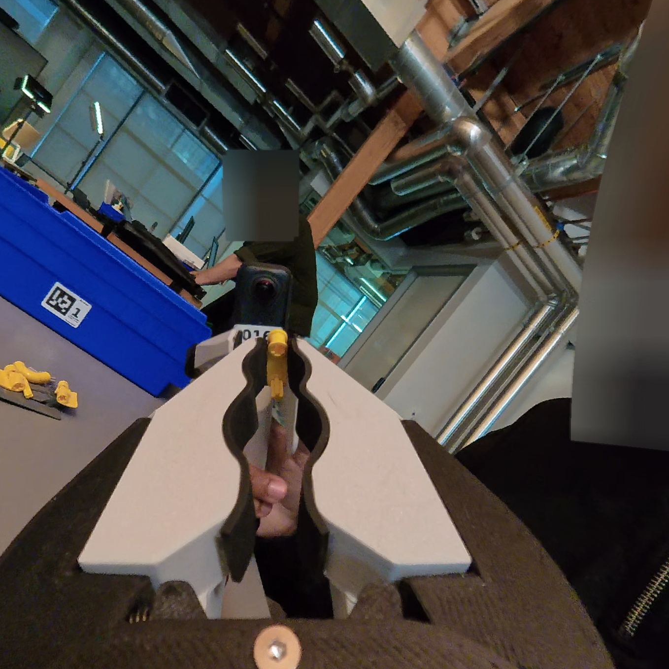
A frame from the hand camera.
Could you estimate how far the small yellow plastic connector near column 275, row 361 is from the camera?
Approx. 139 millimetres
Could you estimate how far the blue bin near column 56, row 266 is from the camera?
Approx. 377 millimetres
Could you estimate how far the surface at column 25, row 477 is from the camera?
Approx. 175 millimetres
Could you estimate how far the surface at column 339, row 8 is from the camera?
Approx. 2574 millimetres
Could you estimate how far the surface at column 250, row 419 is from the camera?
Approx. 99 millimetres
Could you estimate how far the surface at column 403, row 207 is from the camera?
Approx. 4250 millimetres
